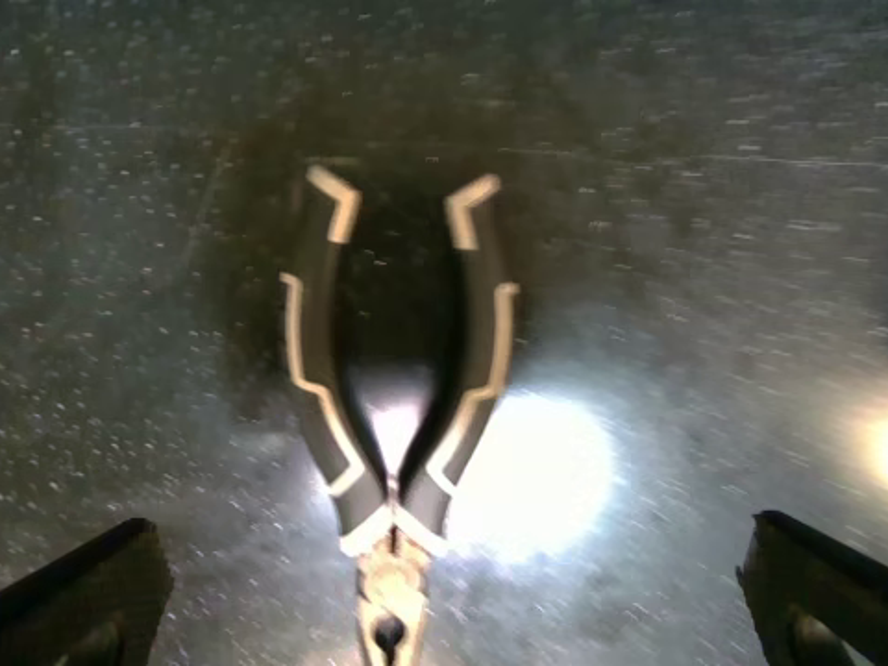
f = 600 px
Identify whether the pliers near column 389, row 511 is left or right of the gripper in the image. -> Left, that's it.
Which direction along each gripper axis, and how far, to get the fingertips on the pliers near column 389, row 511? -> Move the gripper 1.6 cm left, 3.3 cm down and 4.5 cm forward.
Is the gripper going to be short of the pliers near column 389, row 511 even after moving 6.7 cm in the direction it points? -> nope
